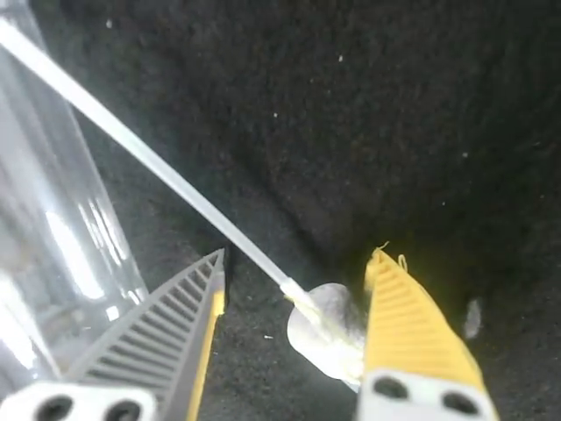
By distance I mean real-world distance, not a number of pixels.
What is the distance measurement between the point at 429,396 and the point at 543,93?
3.13 inches

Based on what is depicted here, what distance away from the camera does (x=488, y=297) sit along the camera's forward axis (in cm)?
12.8

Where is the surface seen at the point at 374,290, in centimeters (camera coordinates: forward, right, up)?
(10.4, 2.7, -2.2)

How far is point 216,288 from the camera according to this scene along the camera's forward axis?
0.111 meters

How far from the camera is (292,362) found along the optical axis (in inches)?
5.56

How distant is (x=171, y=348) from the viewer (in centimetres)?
9.0

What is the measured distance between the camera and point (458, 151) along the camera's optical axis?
0.107 m

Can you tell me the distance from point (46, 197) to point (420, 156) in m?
0.104

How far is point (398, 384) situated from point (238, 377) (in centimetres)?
8.4

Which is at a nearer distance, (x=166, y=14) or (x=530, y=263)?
(x=166, y=14)

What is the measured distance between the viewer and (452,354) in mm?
79

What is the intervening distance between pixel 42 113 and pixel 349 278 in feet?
0.321

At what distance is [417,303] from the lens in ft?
0.309

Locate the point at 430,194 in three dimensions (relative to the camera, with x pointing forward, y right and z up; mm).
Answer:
(112, 45, 3)

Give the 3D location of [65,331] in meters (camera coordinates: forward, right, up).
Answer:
(0.132, -0.068, -0.042)

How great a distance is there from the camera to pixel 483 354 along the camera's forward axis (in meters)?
0.139

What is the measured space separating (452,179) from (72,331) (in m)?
0.128

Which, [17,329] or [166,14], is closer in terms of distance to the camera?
[166,14]

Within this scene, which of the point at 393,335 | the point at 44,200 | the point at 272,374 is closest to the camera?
the point at 393,335

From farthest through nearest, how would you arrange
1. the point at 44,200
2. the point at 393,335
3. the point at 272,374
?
the point at 272,374
the point at 44,200
the point at 393,335

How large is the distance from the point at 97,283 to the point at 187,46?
78 mm

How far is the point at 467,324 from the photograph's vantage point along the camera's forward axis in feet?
0.438

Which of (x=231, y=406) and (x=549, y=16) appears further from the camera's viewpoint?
(x=231, y=406)
